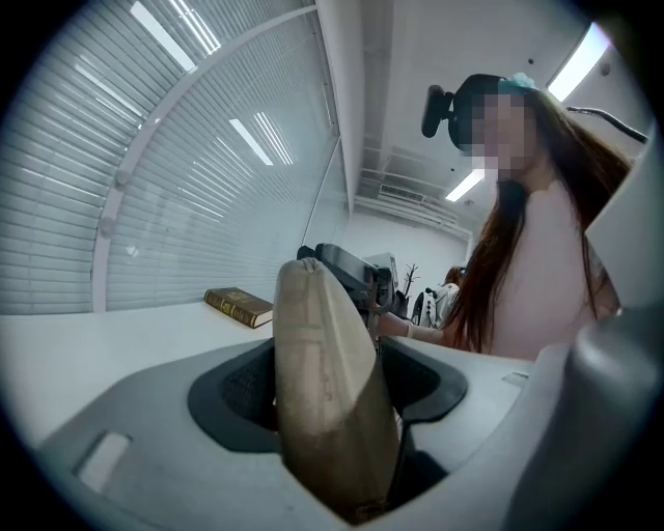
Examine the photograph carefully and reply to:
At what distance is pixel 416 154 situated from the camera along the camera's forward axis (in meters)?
2.295

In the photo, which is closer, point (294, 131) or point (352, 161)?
point (294, 131)

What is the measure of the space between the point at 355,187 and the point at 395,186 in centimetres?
94.4

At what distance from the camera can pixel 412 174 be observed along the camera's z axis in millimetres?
2872

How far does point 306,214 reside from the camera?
1171mm

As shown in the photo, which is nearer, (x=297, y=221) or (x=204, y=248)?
(x=204, y=248)

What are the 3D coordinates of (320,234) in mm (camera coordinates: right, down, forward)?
(-127, -297, 1672)

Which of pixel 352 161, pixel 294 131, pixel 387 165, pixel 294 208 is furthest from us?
pixel 387 165

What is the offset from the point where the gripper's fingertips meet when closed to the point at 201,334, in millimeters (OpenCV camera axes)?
(-322, 121, 185)

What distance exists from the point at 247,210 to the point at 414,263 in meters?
3.787

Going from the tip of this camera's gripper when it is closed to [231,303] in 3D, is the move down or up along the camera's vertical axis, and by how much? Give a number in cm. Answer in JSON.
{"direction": "down", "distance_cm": 7.5}

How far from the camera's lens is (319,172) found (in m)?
1.163

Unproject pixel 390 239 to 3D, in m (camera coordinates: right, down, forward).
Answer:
(1.426, -0.567, 3.653)

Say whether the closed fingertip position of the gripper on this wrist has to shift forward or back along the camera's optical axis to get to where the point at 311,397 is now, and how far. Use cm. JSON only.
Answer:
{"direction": "back", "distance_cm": 4.8}

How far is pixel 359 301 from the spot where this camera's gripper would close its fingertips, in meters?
0.109

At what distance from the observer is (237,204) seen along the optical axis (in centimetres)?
52.2

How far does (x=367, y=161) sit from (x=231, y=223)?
3.314 metres

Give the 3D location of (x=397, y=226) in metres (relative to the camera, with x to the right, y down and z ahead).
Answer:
(1.648, -0.895, 3.697)

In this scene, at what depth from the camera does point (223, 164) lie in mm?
403

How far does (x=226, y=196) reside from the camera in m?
0.464

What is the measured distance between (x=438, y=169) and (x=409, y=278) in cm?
242.2

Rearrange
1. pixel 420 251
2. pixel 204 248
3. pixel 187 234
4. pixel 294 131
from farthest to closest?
pixel 420 251 → pixel 294 131 → pixel 204 248 → pixel 187 234

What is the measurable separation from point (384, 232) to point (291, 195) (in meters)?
3.206

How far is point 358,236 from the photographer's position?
144.05 inches

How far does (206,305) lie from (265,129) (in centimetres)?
71.1

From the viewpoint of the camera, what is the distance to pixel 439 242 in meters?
3.608
